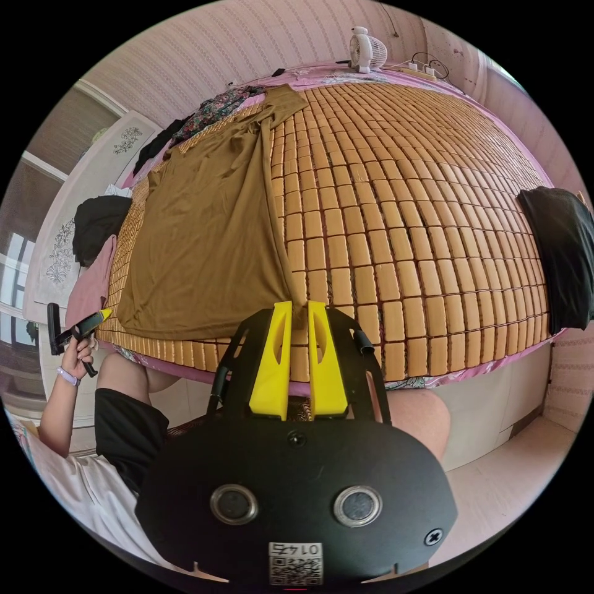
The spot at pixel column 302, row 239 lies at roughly 0.23 m from the camera.
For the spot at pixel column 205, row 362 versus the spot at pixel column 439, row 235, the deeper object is the spot at pixel column 205, row 362.
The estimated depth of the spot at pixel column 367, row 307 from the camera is 0.19 m.
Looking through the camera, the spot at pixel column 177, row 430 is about 0.35 m away.
